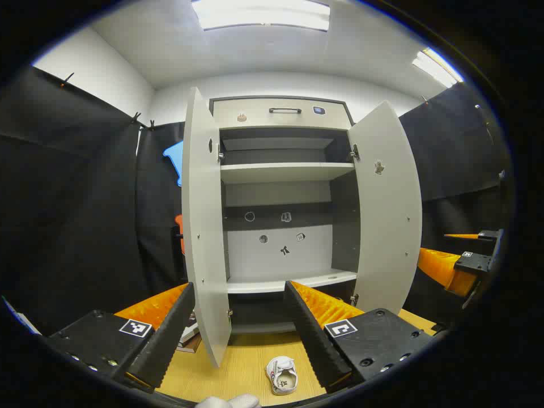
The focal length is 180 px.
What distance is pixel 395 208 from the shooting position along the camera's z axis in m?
0.393

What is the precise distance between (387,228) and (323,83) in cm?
201.9

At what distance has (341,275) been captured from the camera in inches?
22.70

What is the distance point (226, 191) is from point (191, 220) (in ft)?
1.620

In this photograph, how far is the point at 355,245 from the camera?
593 mm

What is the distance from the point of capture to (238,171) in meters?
0.557

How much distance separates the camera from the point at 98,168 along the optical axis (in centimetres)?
54.4

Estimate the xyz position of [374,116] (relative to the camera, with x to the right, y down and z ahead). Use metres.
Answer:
(0.322, -0.294, 0.422)

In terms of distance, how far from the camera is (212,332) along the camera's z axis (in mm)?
267

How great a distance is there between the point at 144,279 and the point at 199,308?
2.777 feet

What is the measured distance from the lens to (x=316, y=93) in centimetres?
155.1

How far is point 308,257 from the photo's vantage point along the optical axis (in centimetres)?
77.5

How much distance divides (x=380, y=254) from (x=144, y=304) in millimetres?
545

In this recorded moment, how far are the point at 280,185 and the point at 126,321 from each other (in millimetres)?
752

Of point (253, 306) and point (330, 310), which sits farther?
point (253, 306)

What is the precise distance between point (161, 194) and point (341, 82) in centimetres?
233.0

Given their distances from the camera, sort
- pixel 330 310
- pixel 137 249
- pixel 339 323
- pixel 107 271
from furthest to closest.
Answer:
pixel 137 249 → pixel 107 271 → pixel 330 310 → pixel 339 323

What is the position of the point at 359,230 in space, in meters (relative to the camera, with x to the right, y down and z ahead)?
(0.307, 0.100, 0.572)

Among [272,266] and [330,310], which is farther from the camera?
[272,266]

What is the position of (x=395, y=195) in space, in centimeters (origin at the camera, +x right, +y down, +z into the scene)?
(32.7, -2.7, 39.4)

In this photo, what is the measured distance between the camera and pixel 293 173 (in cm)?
64.5

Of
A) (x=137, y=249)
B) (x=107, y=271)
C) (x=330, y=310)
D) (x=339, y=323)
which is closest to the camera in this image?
(x=339, y=323)

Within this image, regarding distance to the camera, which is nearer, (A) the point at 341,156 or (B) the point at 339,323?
(B) the point at 339,323
